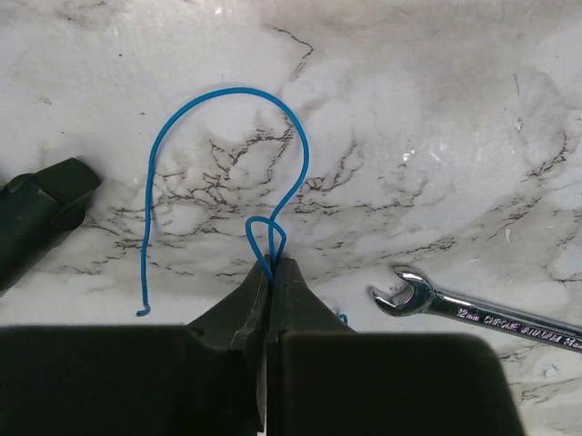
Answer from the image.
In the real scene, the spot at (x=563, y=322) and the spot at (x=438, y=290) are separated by 6.7 cm, point to point.
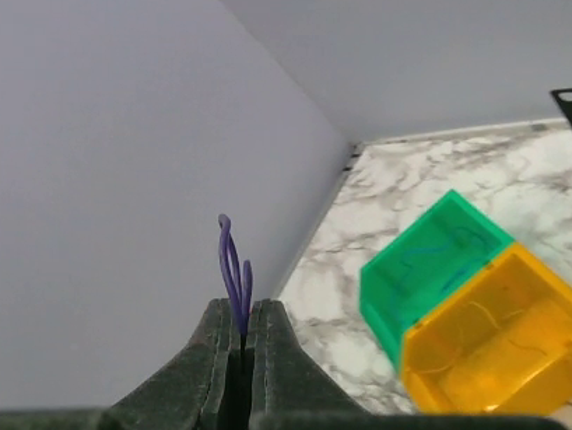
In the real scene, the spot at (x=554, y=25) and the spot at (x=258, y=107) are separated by 45.0 cm, point to point.
